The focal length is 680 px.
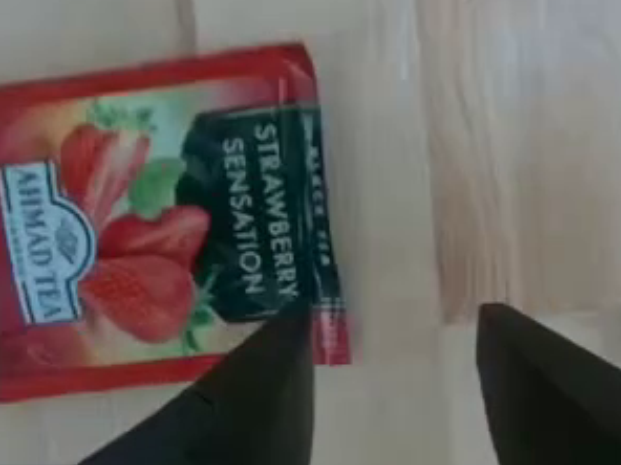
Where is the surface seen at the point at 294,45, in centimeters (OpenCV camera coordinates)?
(-0.3, -3.7, 13.2)

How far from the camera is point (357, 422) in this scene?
0.144 meters

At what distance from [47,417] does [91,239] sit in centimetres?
4.1

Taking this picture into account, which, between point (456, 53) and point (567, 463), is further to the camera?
point (456, 53)

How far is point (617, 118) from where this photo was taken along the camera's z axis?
0.132 m

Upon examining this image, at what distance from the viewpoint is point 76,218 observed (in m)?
0.137

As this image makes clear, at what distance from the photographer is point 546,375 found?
3.10 inches

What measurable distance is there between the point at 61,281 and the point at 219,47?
5.7 centimetres

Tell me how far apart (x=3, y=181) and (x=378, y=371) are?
0.279 ft

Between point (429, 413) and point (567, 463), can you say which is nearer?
point (567, 463)

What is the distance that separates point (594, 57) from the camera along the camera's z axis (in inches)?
5.15

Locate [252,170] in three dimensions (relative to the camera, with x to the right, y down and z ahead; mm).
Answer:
(-11, -12, 134)

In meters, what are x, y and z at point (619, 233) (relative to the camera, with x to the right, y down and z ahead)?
(0.062, 0.000, 0.135)

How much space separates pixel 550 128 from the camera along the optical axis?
0.133m

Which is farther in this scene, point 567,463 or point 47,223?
point 47,223

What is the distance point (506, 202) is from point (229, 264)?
0.057 m

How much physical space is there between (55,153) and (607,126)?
0.109 m

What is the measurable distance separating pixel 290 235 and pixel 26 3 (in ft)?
0.230

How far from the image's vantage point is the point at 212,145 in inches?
5.27

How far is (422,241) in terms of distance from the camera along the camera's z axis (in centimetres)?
13.8

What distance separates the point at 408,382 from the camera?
0.142 metres
